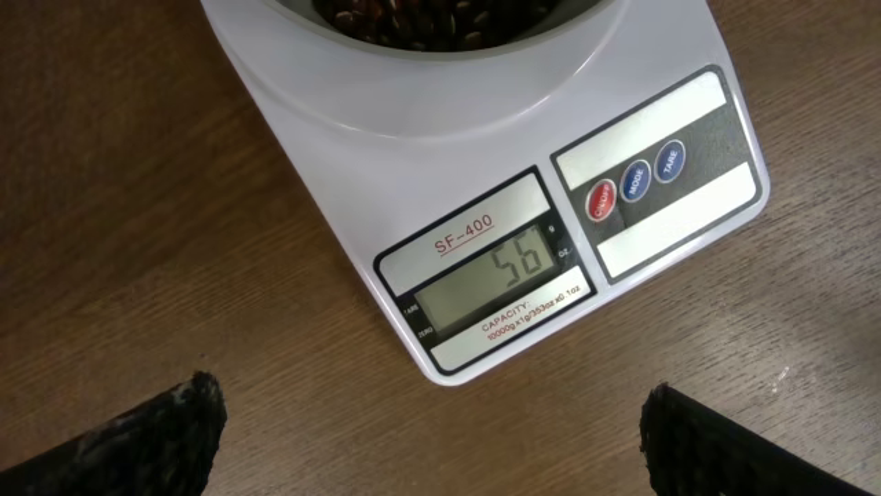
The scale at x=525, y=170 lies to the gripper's right.
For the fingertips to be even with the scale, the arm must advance 8.4 cm.
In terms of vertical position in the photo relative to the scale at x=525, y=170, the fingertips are further down.
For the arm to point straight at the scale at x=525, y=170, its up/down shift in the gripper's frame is 2.8 cm up.
